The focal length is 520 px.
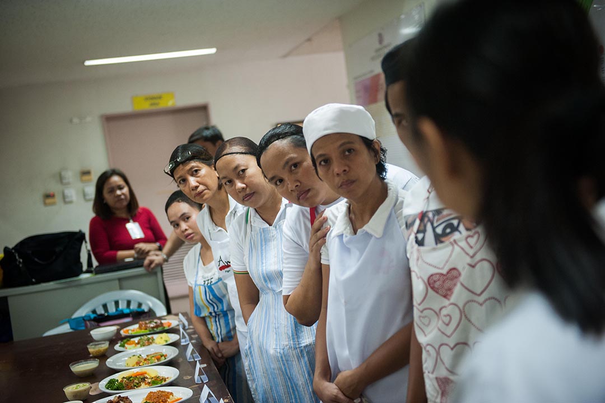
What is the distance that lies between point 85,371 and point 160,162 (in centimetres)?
101

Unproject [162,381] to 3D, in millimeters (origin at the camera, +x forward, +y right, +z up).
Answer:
(1796, -485, -621)

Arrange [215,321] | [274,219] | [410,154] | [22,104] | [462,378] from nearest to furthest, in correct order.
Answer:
[462,378] → [410,154] → [274,219] → [215,321] → [22,104]

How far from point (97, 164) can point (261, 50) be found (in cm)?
223

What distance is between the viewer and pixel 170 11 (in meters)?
4.09

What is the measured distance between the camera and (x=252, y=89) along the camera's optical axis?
20.1ft

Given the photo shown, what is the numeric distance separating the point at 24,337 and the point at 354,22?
148 inches

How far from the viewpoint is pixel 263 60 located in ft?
20.0

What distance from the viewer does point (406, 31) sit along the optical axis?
3887 millimetres

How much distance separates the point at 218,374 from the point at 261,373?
0.18 meters

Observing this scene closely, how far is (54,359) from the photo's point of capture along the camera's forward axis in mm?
2396

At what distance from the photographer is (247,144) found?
194 centimetres

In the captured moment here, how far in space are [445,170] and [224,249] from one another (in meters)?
1.84

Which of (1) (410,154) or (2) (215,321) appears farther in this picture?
(2) (215,321)

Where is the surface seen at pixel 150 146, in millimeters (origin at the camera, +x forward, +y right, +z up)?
(3533, -1034, 377)

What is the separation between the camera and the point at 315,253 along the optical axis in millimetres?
1430

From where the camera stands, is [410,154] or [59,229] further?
[59,229]

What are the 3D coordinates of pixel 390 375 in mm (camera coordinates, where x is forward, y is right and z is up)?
(1267, 215, -425)

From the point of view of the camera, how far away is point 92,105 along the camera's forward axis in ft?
18.8

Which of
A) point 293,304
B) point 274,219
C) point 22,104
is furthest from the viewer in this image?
point 22,104

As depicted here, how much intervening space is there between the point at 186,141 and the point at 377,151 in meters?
1.51

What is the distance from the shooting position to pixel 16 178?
5758 millimetres

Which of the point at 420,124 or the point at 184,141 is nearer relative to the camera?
the point at 420,124
